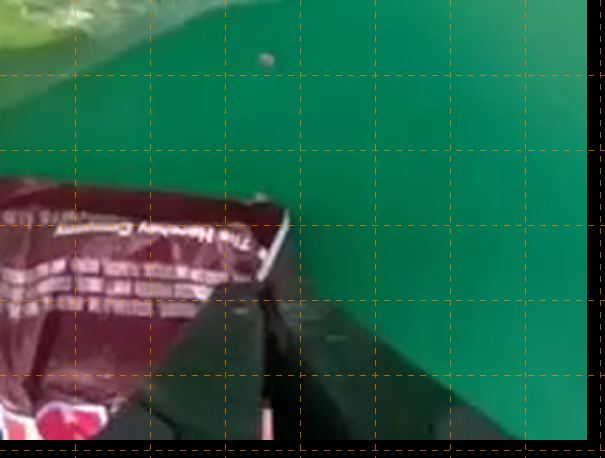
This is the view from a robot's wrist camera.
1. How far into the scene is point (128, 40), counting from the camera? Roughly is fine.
About 11 cm.
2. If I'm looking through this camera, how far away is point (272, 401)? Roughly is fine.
About 10 cm.
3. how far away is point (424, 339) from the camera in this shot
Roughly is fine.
About 13 cm.
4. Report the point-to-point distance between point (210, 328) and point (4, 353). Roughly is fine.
About 4 cm.
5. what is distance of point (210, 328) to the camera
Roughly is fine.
About 9 cm.
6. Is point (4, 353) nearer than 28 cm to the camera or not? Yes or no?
Yes.
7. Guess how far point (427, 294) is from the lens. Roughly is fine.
About 13 cm.
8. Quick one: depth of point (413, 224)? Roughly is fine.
About 13 cm.
